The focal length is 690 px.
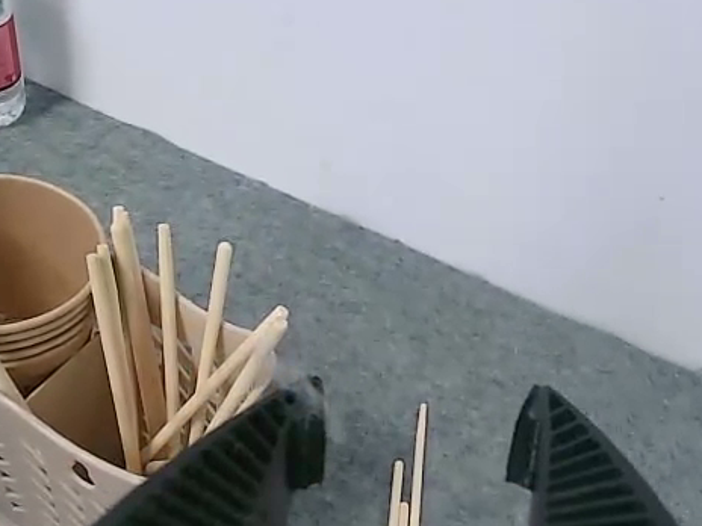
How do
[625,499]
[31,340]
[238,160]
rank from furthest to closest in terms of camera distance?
[238,160], [31,340], [625,499]

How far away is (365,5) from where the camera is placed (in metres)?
0.46

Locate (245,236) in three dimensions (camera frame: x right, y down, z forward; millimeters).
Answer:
(-81, -20, 532)

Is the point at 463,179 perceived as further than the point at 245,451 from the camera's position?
Yes

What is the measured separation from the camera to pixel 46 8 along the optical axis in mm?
552

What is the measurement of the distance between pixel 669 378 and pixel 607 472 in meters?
0.45

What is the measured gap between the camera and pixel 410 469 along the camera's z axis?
41.8cm

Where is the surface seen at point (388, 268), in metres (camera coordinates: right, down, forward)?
(0.029, 0.004, 0.535)

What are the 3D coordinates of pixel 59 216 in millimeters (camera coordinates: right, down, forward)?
(-126, -20, 300)

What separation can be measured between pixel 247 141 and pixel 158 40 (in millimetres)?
101

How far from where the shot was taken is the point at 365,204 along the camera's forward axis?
1.831ft

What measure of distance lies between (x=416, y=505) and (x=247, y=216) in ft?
0.86

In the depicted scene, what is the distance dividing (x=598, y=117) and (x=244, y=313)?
0.27 meters

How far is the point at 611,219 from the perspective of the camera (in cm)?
48.6

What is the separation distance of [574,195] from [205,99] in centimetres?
29.4

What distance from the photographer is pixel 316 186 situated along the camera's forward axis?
563mm

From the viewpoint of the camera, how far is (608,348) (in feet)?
1.69

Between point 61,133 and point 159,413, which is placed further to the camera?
point 61,133

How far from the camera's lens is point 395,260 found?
54.2 centimetres

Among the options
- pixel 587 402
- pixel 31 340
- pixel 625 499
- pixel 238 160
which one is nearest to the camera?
pixel 625 499

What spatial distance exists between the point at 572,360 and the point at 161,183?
1.142ft

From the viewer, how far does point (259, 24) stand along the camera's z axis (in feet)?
1.62

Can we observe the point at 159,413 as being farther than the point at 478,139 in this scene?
No
